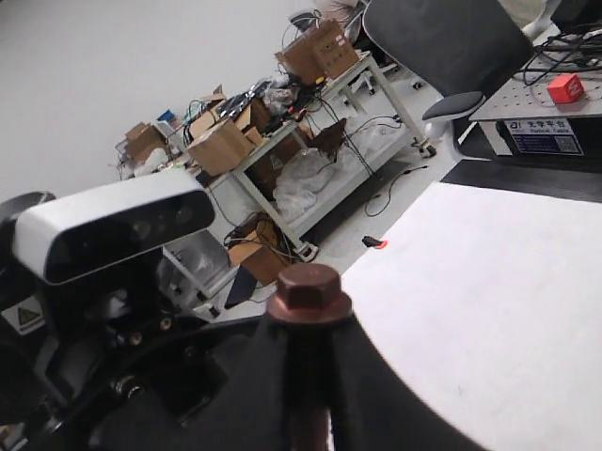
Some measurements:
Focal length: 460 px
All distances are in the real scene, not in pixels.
As the crow flies, the point at column 9, row 267 to the point at column 479, row 229 is 59.2 cm.
Looking through the camera, the point at column 297, row 215 is about 244.0 cm away.
The z-distance from the camera to the point at column 479, row 229 is 65.9 cm.
Between the point at column 579, row 186 and the point at column 246, row 370, the more distant from the lens is the point at column 579, row 186.
